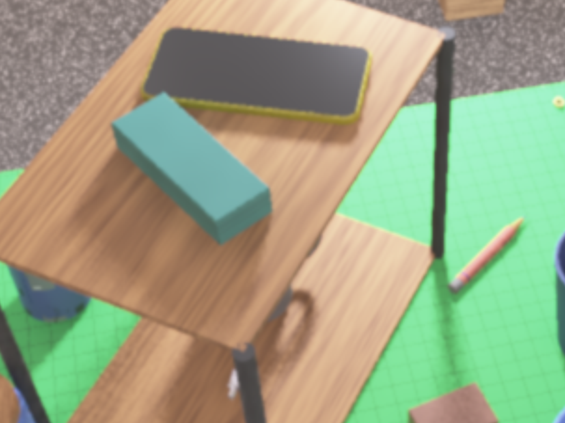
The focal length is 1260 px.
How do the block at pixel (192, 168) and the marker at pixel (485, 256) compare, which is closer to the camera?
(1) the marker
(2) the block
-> 2
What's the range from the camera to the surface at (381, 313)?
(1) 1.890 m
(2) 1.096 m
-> 2
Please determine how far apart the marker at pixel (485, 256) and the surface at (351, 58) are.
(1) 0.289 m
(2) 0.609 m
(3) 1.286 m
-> 1
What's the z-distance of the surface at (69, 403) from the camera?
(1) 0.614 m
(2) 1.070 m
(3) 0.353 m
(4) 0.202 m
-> 2
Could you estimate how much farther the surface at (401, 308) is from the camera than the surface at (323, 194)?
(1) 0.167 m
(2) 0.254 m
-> 2
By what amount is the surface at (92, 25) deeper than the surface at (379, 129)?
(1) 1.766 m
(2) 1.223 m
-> 1
